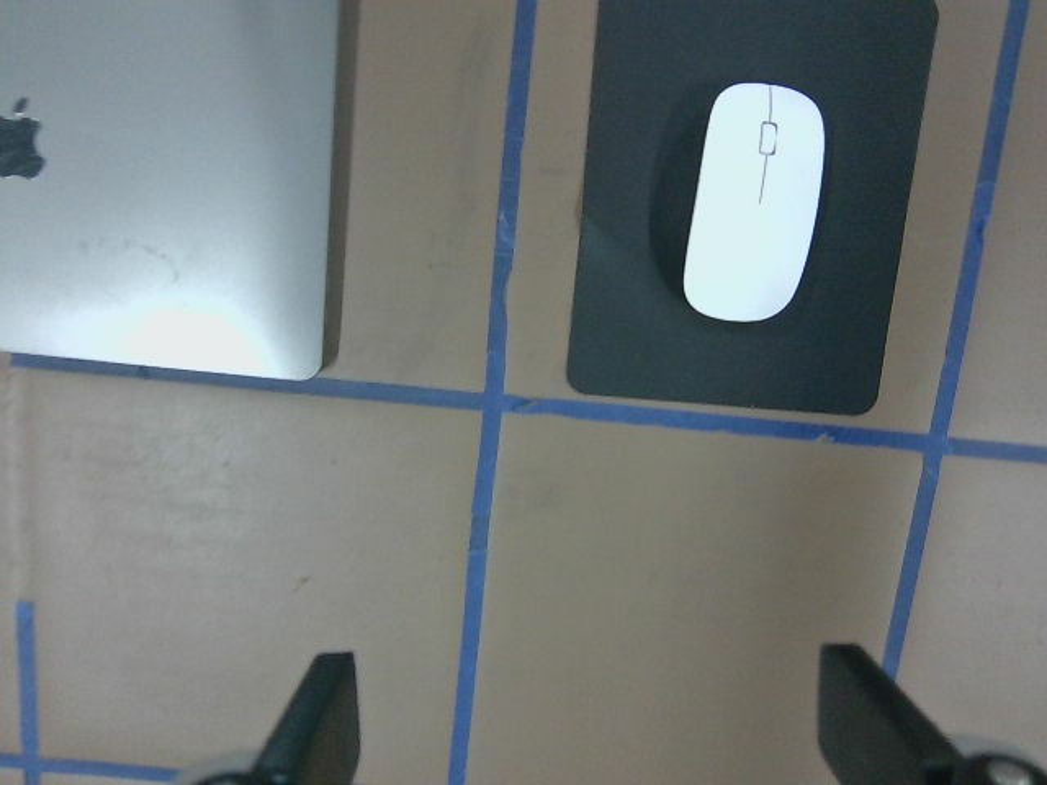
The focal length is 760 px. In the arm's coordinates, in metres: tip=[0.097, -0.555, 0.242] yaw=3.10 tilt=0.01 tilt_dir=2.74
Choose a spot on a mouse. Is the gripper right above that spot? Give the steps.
Mouse: at (758, 197)
Going straight down, the gripper lands at: (544, 447)
Error right in the picture: about 0.103 m
Error up in the picture: about 0.124 m
Picture right, in the arm's axes = (cos(yaw), sin(yaw)) = (cos(3.10), sin(3.10)) = (-0.999, 0.042)
Picture up, in the arm's axes = (-sin(yaw), cos(yaw)) = (-0.042, -0.999)
Move = error right * picture right + error up * picture up = 0.103 * (-0.999, 0.042) + 0.124 * (-0.042, -0.999) = (-0.108, -0.120) m
Goal = tip + move = (0.097, -0.555) + (-0.108, -0.120) = (-0.011, -0.675) m
Length of the move = sqrt((-0.108)^2 + (-0.120)^2) = 0.161 m
Lined up (within 0.02 m)? 0.161 >= 0.02, so no
